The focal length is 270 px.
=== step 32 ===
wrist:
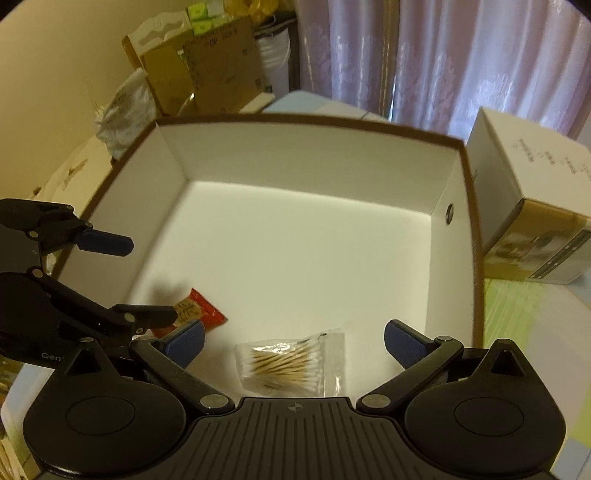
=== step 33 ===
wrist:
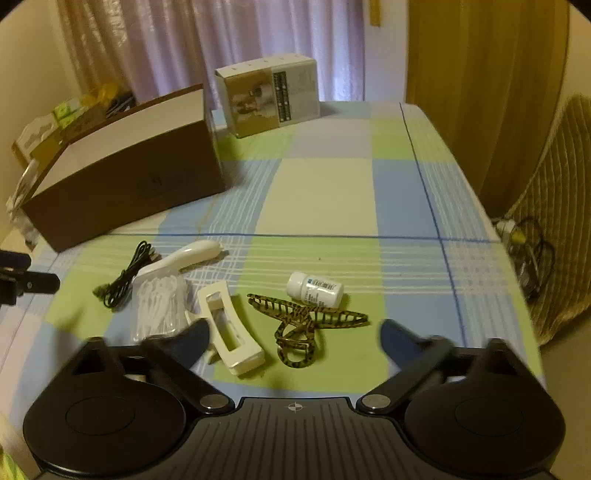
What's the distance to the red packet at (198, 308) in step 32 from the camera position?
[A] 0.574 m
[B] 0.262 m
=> B
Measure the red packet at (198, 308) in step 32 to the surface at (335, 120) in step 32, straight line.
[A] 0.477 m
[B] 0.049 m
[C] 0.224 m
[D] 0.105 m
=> C
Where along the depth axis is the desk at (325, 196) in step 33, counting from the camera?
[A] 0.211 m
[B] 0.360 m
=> B
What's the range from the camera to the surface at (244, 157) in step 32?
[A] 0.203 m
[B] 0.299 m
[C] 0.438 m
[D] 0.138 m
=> B
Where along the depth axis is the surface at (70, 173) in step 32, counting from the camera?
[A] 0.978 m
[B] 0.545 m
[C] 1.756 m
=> A
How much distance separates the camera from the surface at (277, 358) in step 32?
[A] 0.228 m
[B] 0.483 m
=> A
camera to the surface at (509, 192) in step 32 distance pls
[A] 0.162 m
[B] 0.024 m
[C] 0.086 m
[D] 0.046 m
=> A
